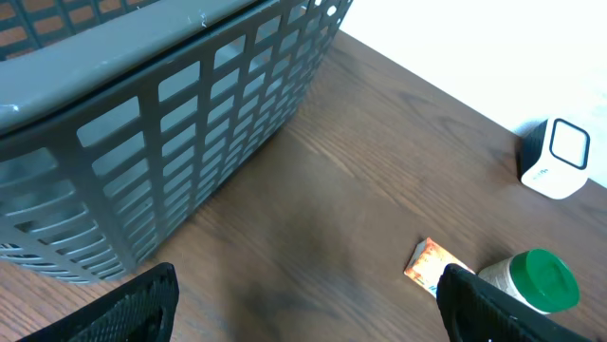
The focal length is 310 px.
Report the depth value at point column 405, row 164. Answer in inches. 19in
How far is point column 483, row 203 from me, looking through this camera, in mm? 488mm
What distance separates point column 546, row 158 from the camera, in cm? 50cm
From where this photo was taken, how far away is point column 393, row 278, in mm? 374mm
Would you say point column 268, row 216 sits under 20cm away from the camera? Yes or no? No
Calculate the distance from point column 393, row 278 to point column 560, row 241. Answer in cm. 33cm
